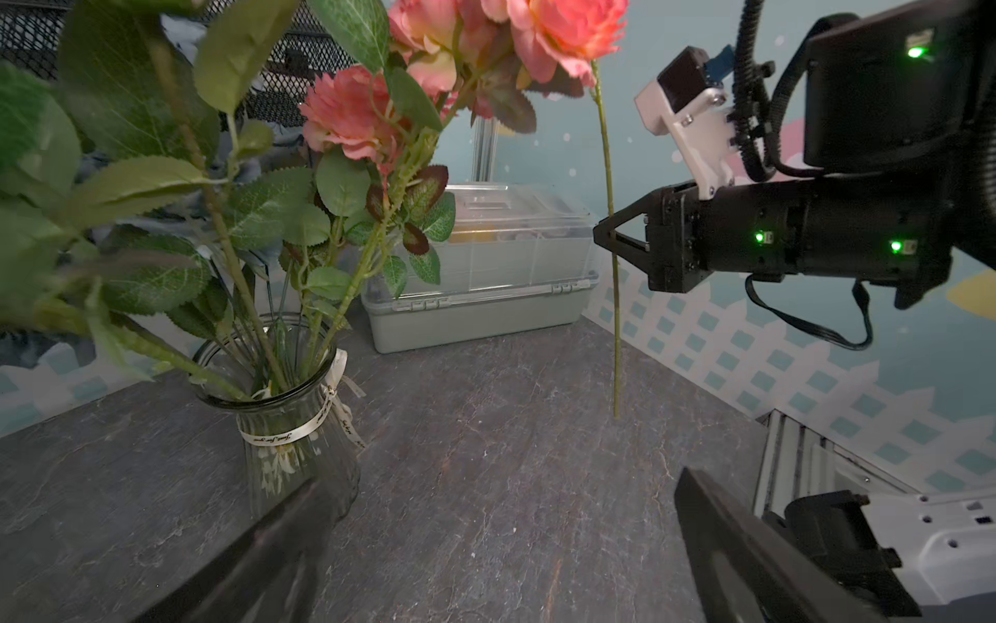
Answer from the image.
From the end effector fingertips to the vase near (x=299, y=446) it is 27.0 cm.
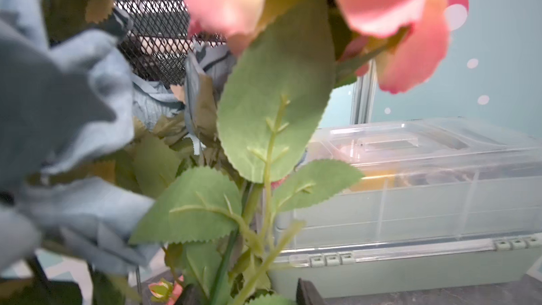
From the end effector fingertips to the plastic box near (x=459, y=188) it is 32.0 cm.
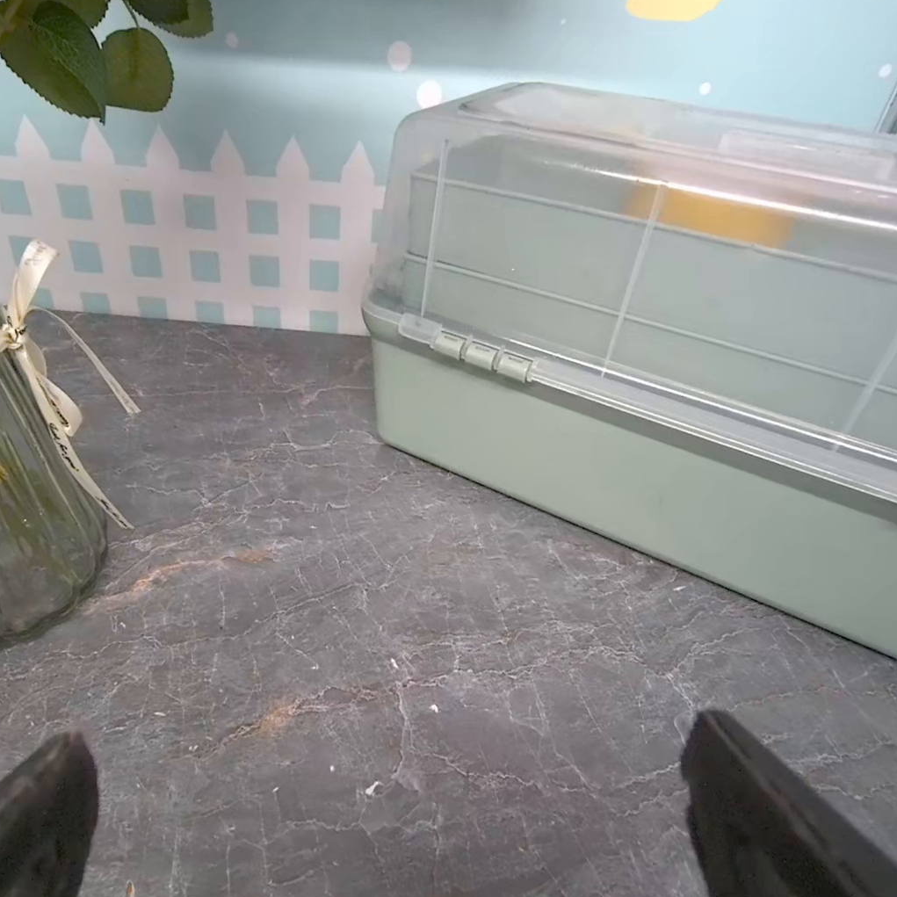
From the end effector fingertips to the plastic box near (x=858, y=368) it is 29.6 cm.
